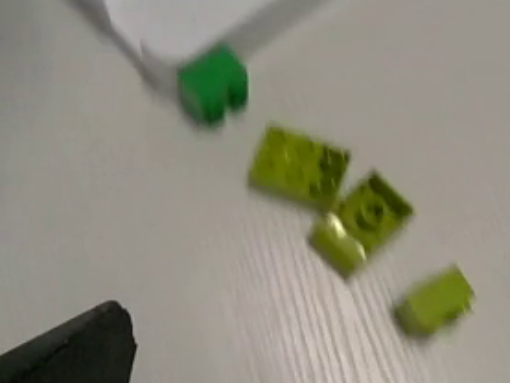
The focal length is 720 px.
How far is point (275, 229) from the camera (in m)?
0.385
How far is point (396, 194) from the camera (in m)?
0.372
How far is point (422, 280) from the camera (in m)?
0.386
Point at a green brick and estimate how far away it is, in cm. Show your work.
Location: (299, 166)
Opposite edges: (258, 153), (339, 183)
Apparent span = √((339 − 258)² + (183 − 153)²) = 86 px
Real span ≈ 4.5 cm
Depth = focal length × real span / apparent span = 720 × 4.5 / 86 = 37.7 cm
